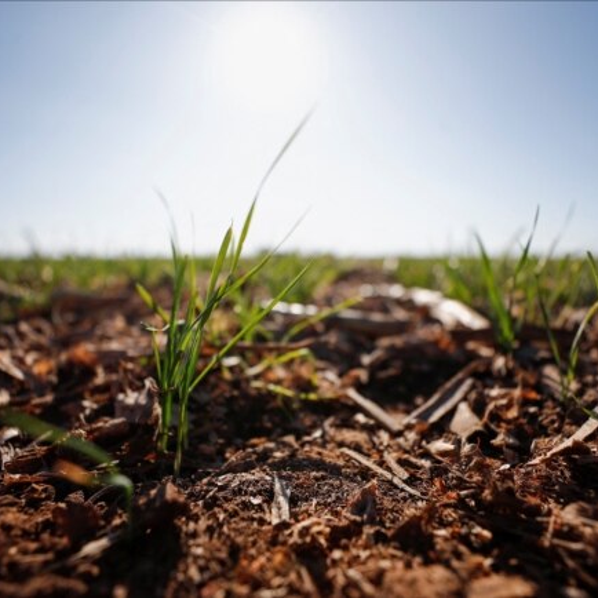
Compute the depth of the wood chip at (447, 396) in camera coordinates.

25.8 centimeters

